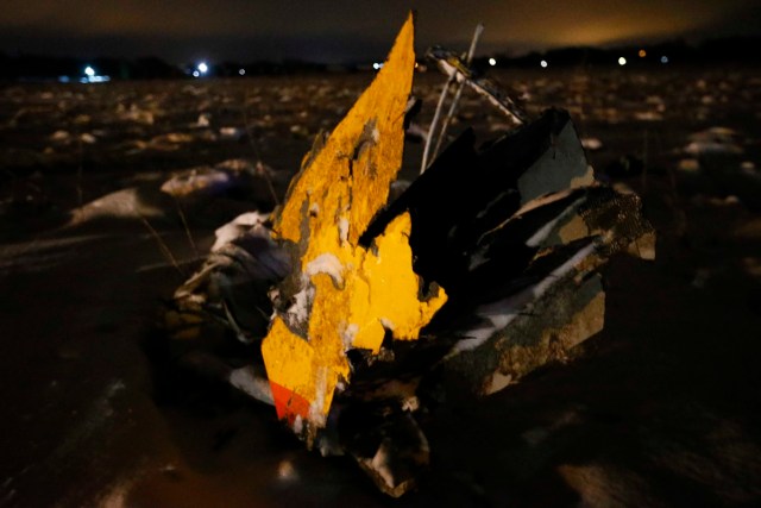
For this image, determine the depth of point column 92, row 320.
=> approximately 1.92 meters
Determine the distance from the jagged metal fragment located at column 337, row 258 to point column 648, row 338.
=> approximately 1.08 meters
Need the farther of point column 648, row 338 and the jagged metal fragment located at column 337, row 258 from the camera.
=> point column 648, row 338
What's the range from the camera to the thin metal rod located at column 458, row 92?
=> approximately 1.77 meters
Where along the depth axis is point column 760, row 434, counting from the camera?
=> approximately 1.46 meters
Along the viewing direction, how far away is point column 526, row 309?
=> approximately 1.48 meters
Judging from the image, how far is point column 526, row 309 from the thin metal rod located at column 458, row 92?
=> approximately 0.69 meters
